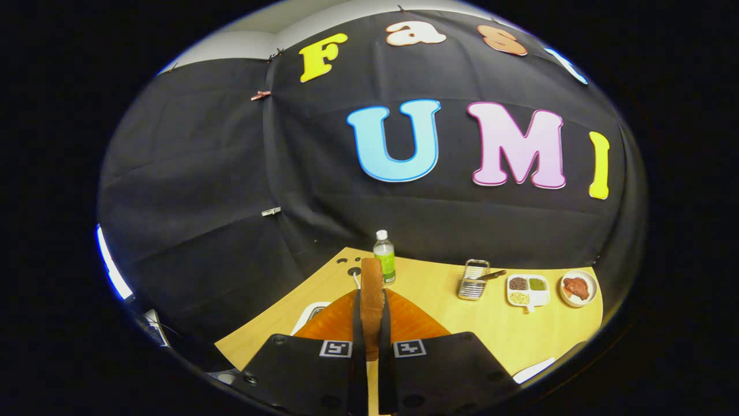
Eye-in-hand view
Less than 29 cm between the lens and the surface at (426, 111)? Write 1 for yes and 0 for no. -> 0
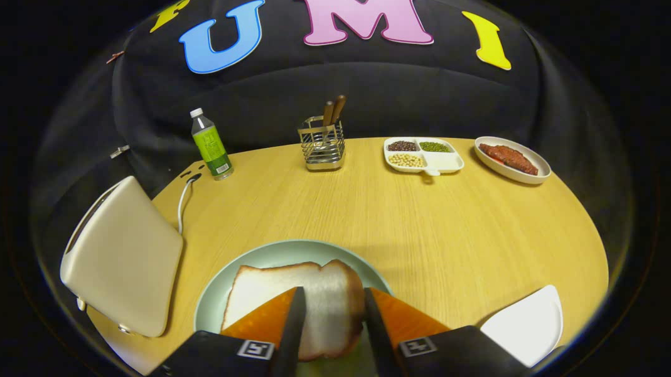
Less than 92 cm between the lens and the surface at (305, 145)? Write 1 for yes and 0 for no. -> 1
